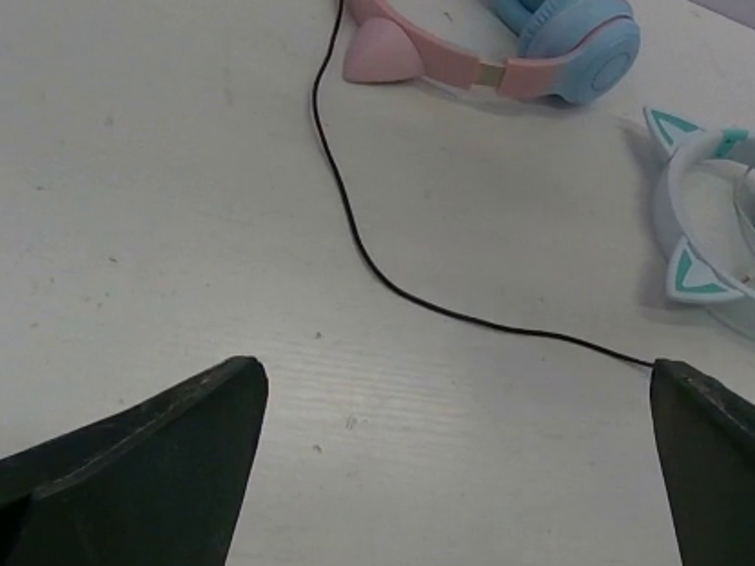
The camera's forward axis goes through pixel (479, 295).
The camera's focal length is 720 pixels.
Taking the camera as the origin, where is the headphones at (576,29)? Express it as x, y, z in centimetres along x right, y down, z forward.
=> (6.2, -17.2, 46.0)
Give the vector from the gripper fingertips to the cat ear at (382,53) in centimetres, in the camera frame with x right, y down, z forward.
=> (-5.5, -16.6, 28.8)
